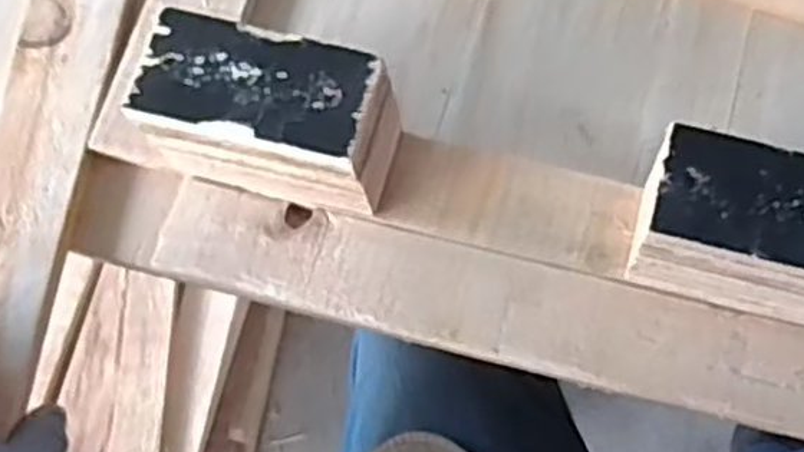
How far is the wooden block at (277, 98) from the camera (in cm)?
49.6
